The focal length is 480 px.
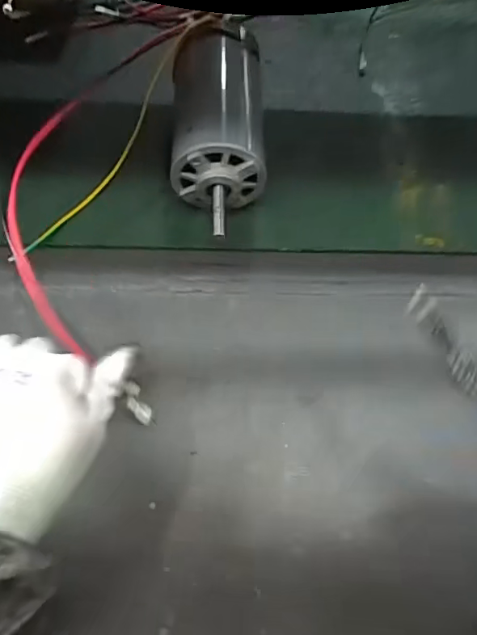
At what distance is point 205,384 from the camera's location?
1.265ft

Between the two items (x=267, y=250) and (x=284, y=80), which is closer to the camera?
(x=267, y=250)

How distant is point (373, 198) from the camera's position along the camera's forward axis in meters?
0.446

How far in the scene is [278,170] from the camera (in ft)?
1.464

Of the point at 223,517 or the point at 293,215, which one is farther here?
the point at 293,215

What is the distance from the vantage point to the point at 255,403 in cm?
37.9

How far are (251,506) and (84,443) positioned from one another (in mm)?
134

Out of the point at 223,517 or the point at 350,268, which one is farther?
the point at 350,268

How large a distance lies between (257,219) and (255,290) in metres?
0.071

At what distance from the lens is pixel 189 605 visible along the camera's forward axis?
324mm

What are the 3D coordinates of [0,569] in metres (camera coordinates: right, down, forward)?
(-0.118, 0.125, 0.239)

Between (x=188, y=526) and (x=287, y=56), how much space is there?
1.583 feet

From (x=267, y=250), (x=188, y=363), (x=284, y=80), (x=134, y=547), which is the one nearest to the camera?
(x=134, y=547)

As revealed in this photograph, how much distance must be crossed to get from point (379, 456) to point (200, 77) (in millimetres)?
350

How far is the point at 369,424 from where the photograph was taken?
37.2 cm

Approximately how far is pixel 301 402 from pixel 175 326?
11.9 centimetres

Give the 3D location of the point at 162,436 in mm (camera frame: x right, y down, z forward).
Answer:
(-58, 90, 365)

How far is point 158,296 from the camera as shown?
0.402 meters

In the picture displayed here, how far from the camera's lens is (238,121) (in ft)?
1.365

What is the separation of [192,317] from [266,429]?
10.9 centimetres

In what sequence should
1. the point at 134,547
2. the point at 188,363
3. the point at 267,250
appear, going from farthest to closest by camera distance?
the point at 267,250
the point at 188,363
the point at 134,547

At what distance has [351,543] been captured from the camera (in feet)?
1.115

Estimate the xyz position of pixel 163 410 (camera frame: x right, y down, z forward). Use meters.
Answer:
(-0.058, 0.072, 0.373)
